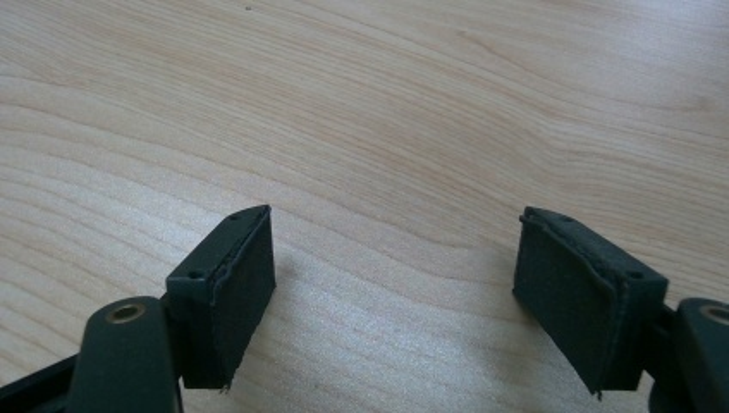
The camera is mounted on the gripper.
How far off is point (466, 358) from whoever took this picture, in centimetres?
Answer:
9.7 cm
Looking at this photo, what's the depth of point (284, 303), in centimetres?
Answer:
10.4 cm
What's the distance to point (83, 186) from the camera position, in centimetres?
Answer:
12.1 cm
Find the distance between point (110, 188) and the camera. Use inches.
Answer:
4.8 in
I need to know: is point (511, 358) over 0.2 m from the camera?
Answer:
no
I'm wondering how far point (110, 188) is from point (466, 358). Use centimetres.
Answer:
12.1 cm
